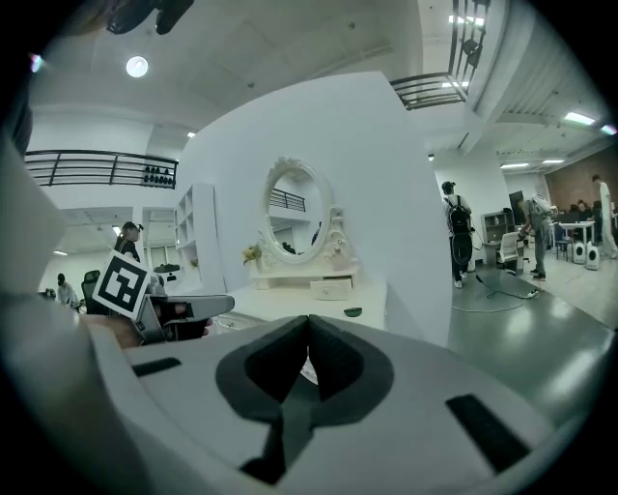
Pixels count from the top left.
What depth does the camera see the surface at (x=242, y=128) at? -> 119.2 centimetres from the camera.
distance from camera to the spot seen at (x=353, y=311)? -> The depth is 41.7 centimetres.
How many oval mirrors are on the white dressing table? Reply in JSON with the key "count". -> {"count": 1}
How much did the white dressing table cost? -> Can't tell from the photo.
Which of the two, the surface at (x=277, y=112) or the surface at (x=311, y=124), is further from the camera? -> The surface at (x=277, y=112) lies farther out.
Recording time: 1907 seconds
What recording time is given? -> The recording time given is 1907 seconds.
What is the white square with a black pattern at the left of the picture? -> It is a printed square marker with a black-and-white pattern, like those used for tracking.
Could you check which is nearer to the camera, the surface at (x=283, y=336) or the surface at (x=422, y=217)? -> I'd say the surface at (x=283, y=336).
